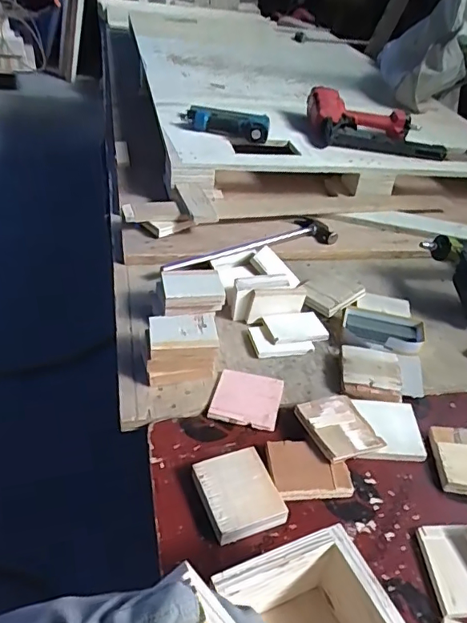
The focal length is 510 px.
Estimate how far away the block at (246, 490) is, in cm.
56.5
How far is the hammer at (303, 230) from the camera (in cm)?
96.3
